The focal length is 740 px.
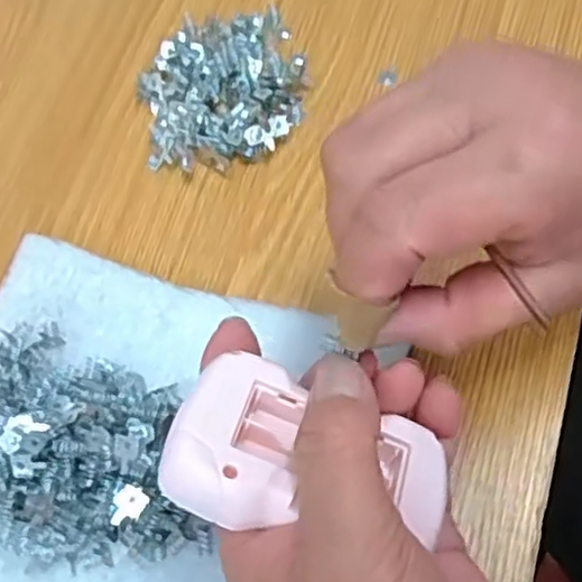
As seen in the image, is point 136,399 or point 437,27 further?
point 437,27

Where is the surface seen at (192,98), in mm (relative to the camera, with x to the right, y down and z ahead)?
(-50, -96, 390)

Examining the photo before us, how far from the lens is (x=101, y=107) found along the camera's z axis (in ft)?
1.33

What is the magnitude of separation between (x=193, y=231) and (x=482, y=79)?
0.612 feet

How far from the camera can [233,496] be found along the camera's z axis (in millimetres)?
205

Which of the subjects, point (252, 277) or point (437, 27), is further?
point (437, 27)

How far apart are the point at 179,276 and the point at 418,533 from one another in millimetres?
177

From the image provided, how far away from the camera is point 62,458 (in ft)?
0.93

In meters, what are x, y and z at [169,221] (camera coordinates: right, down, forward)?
(-0.058, -0.032, 0.363)

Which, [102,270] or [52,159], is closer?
[102,270]

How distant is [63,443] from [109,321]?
6.5cm

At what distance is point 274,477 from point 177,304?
5.46 inches

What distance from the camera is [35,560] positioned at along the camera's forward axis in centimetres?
28.3

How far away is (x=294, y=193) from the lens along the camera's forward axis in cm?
36.7

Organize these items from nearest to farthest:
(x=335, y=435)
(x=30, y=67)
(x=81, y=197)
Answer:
1. (x=335, y=435)
2. (x=81, y=197)
3. (x=30, y=67)

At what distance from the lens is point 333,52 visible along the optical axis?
40.4cm

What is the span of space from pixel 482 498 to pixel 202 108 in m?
0.23

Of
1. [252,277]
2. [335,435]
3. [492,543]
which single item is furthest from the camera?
[252,277]

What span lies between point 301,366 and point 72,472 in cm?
10.0

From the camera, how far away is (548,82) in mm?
197

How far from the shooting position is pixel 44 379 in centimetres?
30.8

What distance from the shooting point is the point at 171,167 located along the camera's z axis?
377 mm

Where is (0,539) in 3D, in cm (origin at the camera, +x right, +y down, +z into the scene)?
(-11.5, 9.9, 28.6)
